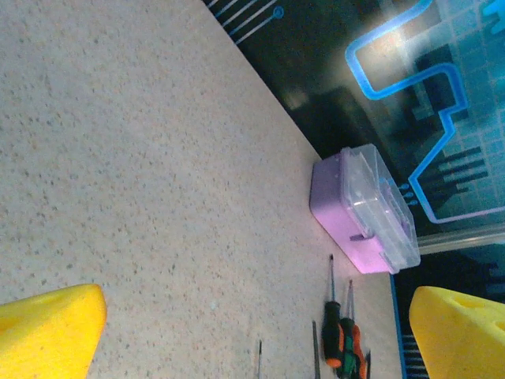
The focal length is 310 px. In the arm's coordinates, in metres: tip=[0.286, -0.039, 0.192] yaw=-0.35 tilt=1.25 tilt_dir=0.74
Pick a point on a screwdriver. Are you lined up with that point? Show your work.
Screwdriver: at (332, 333)
Spot straight below the gripper: (20, 330)
Error right in the image ≈ 0.405 m
Error up in the image ≈ 0.026 m
Image right, in the arm's axes = (cos(yaw), sin(yaw)) = (cos(-0.35), sin(-0.35)) = (0.939, -0.343)
Image up, in the arm's axes = (-sin(yaw), cos(yaw)) = (0.343, 0.939)
Move = error right × image right + error up × image up = 0.405 × (0.939, -0.343) + 0.026 × (0.343, 0.939) = (0.389, -0.115) m
New position = tip + move = (0.286, -0.039) + (0.389, -0.115) = (0.675, -0.154) m
Length of the move = √(0.389² + (-0.115)²) = 0.406 m
Lined up (within 0.02 m)? 0.406 ≥ 0.02, so no
